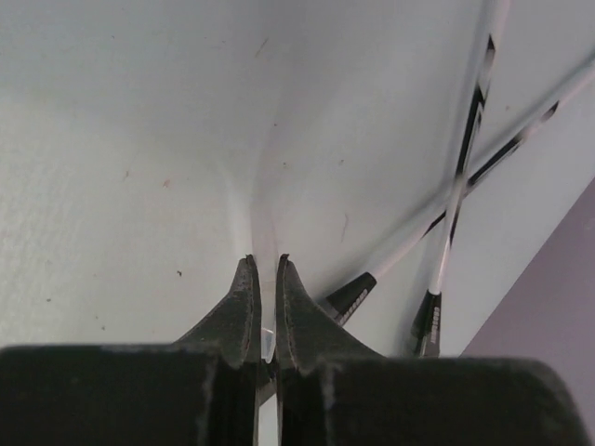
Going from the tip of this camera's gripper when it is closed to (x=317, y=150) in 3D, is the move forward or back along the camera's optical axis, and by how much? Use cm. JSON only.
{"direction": "forward", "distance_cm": 4.3}

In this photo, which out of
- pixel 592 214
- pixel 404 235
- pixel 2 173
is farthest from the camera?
pixel 592 214

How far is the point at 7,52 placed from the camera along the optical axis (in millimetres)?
120

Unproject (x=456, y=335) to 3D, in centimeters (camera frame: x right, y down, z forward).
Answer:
(13.3, 9.5, 34.4)

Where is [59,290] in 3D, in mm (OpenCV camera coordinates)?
(-100, 28, 162)

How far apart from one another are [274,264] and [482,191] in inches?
5.90

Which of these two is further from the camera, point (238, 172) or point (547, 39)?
point (547, 39)

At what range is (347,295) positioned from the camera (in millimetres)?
235

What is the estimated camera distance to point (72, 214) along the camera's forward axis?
0.495 feet

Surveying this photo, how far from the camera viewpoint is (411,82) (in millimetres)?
199

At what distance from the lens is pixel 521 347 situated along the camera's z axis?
39.0cm

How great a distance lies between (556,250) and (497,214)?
14.5 cm

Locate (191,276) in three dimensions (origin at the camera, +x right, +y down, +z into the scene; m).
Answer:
(-0.051, 0.026, 0.191)

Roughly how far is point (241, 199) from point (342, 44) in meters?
0.081

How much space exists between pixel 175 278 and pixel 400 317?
0.172 m

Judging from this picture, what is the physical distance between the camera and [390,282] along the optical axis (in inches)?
10.48

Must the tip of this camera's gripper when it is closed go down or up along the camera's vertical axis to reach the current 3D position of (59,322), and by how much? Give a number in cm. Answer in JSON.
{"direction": "down", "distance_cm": 2.7}

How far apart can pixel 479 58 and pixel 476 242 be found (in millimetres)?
132

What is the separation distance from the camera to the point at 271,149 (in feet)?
0.590

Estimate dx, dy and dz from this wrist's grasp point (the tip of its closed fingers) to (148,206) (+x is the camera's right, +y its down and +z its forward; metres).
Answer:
(-0.052, -0.024, 0.015)

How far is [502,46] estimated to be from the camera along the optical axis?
8.54 inches

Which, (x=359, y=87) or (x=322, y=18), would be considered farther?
(x=359, y=87)

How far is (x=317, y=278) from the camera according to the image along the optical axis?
23.2 centimetres

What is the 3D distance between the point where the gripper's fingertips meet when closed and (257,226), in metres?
0.050

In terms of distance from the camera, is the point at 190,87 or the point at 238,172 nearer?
the point at 190,87

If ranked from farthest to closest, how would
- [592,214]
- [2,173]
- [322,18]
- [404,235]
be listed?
[592,214] → [404,235] → [322,18] → [2,173]

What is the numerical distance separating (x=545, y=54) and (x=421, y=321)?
0.178 m
